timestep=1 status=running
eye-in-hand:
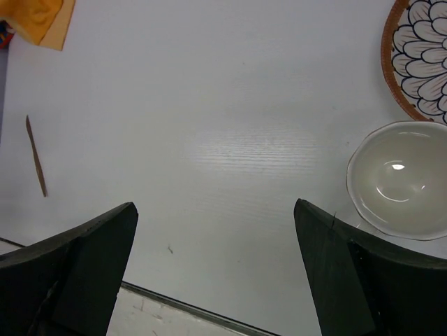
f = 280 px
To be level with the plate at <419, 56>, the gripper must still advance 18.4 cm.
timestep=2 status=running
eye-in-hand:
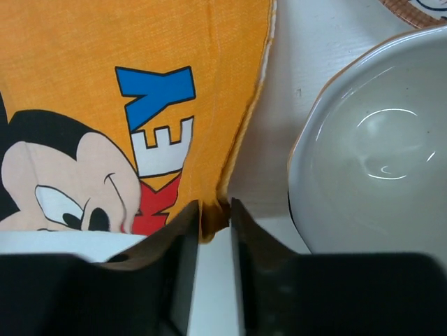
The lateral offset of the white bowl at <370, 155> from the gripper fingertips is 9.5 cm right.
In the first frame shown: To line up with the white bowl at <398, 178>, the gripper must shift right.
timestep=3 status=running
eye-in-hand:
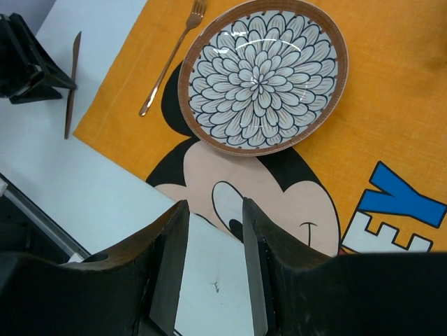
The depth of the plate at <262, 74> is 35.4 cm.
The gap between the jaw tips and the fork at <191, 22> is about 36.6 cm.
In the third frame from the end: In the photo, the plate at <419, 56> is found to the right of the gripper.
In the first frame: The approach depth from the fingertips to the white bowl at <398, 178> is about 9.1 cm.
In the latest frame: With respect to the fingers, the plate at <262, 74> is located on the right.
